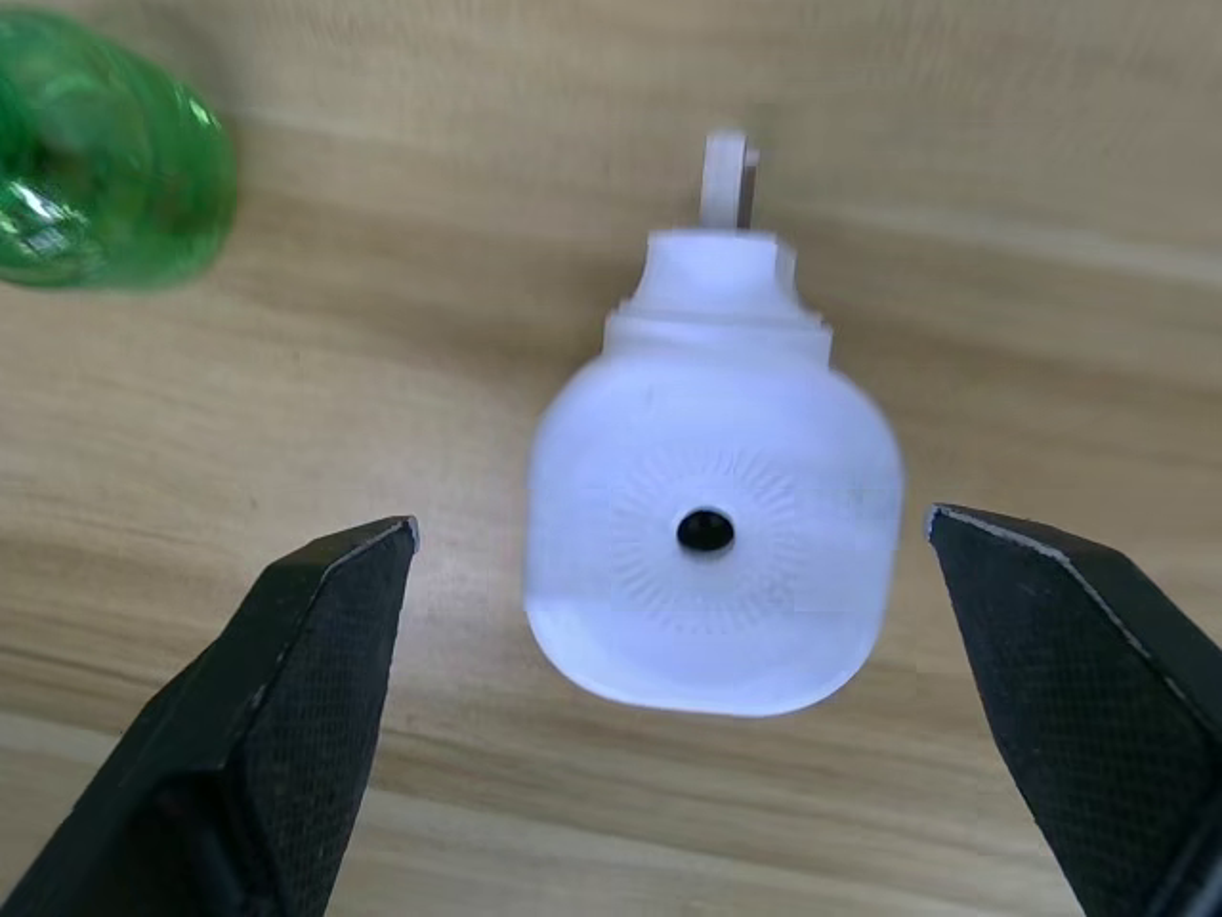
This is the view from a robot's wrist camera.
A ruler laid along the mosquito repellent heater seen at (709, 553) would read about 93 mm.
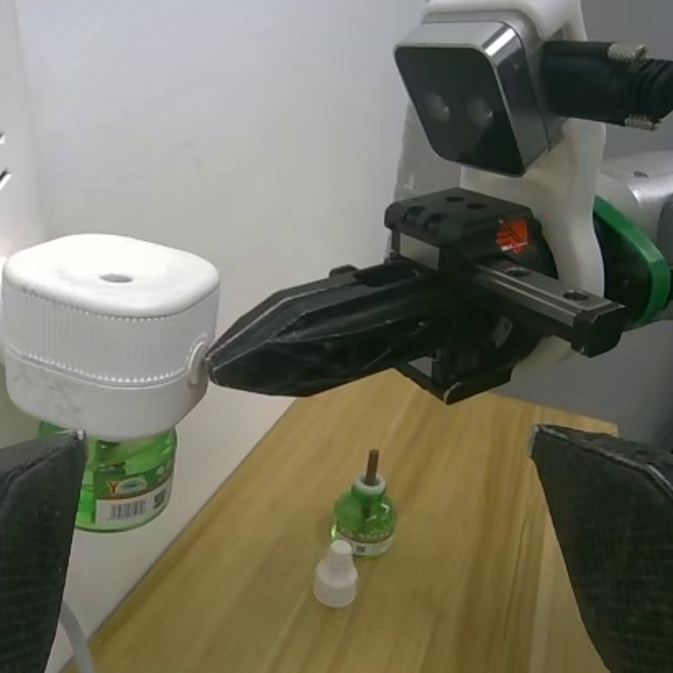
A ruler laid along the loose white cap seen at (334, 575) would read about 43 mm.
